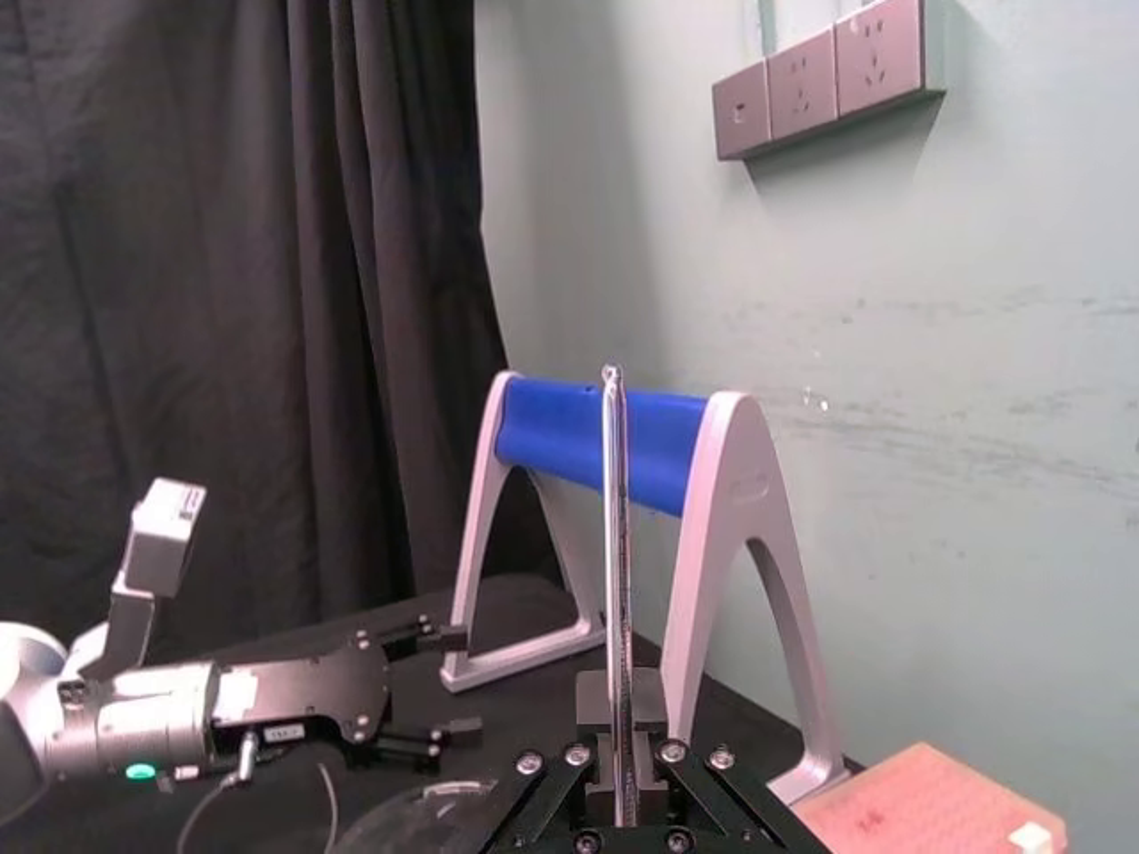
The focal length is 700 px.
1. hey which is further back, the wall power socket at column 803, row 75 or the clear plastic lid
the wall power socket
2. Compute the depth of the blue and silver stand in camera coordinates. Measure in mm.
around 371 mm
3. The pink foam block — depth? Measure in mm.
around 370 mm
